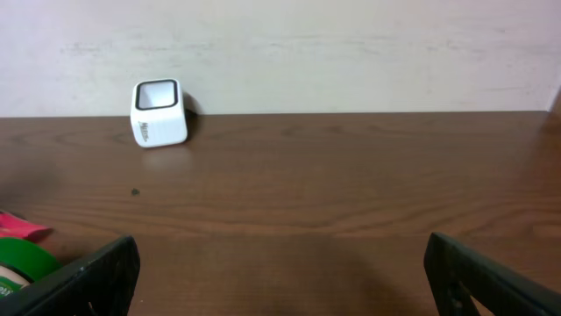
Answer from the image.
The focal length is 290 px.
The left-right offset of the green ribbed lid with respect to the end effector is 208 millimeters left.
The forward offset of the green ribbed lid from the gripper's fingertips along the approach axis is 103 millimeters.
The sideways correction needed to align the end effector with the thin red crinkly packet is 294 millimeters left.
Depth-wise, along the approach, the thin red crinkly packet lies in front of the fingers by 180 millimeters.
